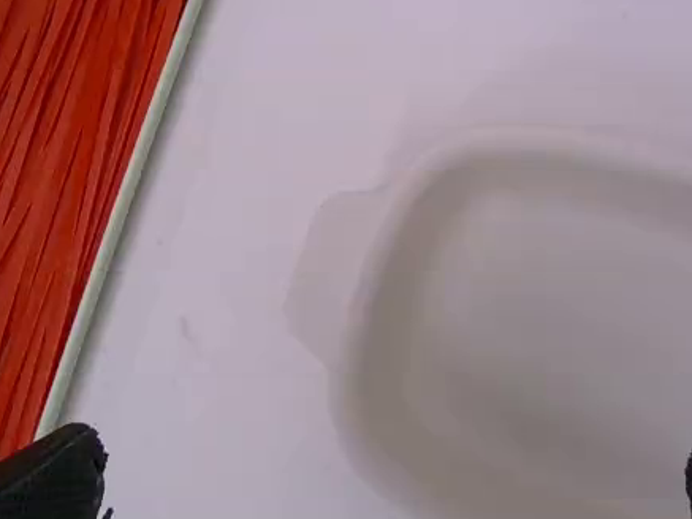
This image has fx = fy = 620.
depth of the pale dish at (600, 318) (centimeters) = 23.4
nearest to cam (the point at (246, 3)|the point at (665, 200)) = point at (665, 200)
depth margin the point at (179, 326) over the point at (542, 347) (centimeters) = 4.1
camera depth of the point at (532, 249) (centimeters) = 24.3
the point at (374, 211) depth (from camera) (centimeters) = 21.9
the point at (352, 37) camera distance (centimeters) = 27.1
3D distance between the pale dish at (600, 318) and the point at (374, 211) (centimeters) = 9.8
